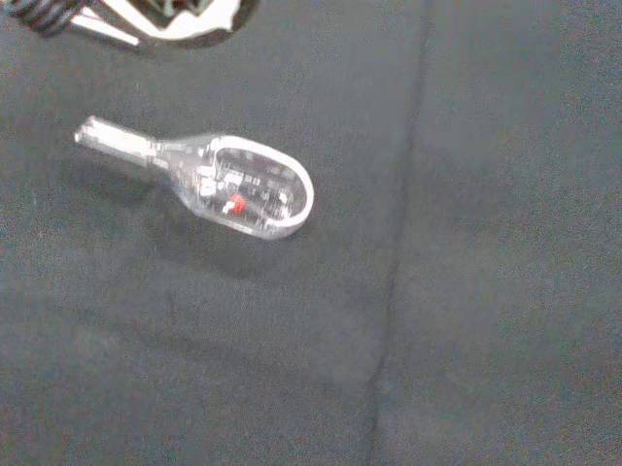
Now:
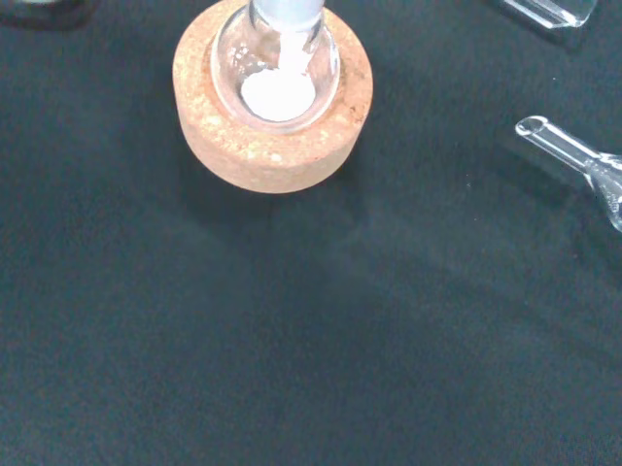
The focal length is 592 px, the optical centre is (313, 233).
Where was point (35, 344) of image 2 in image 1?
out of view
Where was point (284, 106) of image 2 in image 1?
out of view
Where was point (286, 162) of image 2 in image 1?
out of view
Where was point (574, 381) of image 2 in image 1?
[148, 376]
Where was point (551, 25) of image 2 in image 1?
[137, 41]
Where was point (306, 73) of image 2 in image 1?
out of view
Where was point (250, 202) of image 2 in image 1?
out of view
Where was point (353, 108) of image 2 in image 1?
out of view
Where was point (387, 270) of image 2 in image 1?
out of view
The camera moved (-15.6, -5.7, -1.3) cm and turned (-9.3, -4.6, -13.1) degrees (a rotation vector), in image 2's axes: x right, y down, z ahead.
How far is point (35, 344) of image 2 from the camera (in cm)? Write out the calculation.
Same point in image 1: out of view, so can't triangulate
Depth ≈ 21.6 cm
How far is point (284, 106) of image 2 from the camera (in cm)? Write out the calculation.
Same point in image 1: out of view, so can't triangulate
Depth ≈ 23.1 cm
